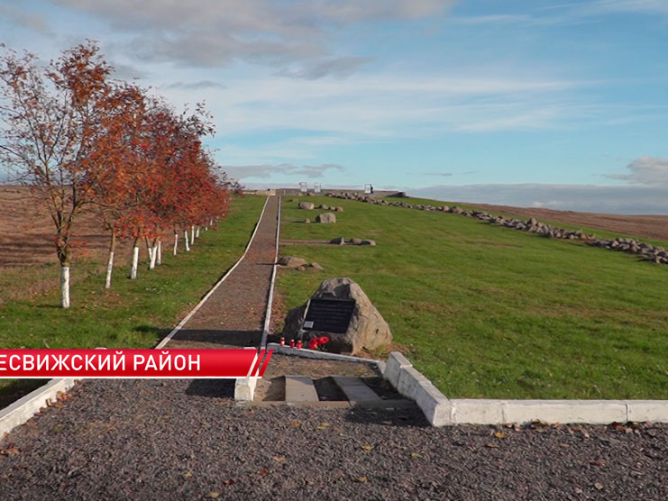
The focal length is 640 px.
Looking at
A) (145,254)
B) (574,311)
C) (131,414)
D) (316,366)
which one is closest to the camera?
(131,414)

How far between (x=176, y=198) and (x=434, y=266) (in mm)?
14194

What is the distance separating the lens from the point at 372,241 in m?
45.8

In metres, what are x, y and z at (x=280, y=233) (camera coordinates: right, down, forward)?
(-4.33, -1.36, 52.65)

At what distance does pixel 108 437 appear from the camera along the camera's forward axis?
8258mm

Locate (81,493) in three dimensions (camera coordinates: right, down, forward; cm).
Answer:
(-256, 247, 659)

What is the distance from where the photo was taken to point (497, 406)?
28.9 feet

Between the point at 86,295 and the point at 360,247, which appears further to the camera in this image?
the point at 360,247

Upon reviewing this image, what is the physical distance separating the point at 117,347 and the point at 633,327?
578 inches

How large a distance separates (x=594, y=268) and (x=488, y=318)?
19.0m

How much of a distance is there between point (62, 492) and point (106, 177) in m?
14.7

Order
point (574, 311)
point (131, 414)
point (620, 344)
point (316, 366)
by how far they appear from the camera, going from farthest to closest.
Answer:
1. point (574, 311)
2. point (620, 344)
3. point (316, 366)
4. point (131, 414)

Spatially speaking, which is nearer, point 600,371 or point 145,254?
point 600,371

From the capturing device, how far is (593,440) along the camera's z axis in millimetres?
8291

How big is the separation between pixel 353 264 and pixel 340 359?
2088cm

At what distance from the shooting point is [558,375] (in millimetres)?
13011

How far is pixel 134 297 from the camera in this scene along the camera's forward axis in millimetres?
22230

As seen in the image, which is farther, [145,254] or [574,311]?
[145,254]

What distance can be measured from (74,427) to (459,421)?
5192 mm

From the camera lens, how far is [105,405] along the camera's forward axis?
9.64m

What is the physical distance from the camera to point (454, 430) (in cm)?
860

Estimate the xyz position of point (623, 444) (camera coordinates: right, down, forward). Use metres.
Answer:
(3.76, 2.52, 8.19)

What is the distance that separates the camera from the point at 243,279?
90.7 ft
